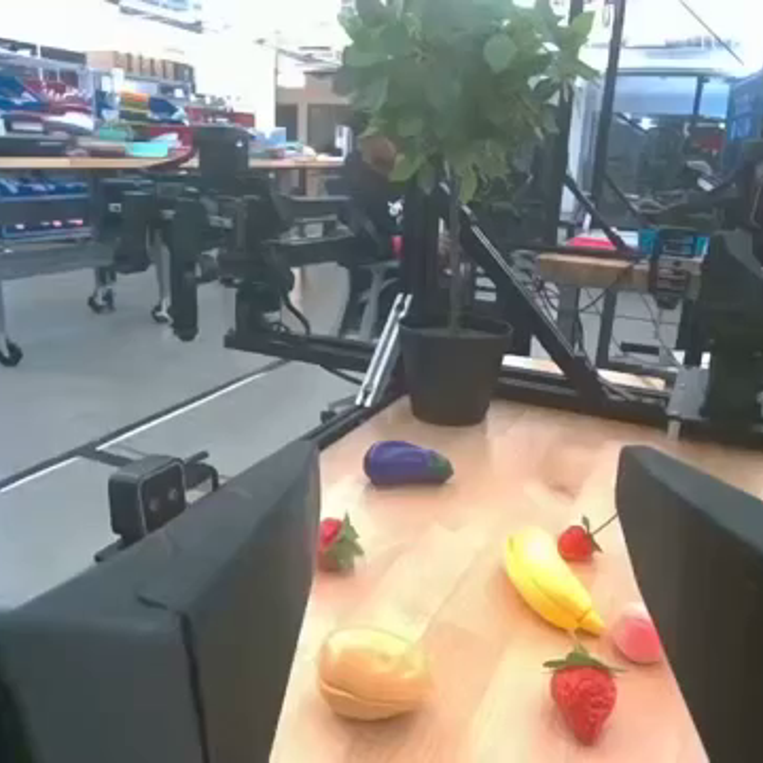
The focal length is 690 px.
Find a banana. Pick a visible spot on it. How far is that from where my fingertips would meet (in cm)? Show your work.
Where the fingertips would meet: at (469, 494), depth ≈ 10.9 cm
Banana: at (547, 586), depth ≈ 41.1 cm
Ahead = object depth - fingertip depth = 41.1 - 10.9 = 30.2 cm
Right of the fingertips ≈ 7.6 cm
Down from the fingertips ≈ 10.6 cm
Distance = √(ahead² + right² + down²) = √(30.2² + 7.6² + 10.6²) = 32.9 cm
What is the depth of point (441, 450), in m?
0.658
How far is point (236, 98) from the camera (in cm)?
513.7
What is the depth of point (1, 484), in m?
2.320
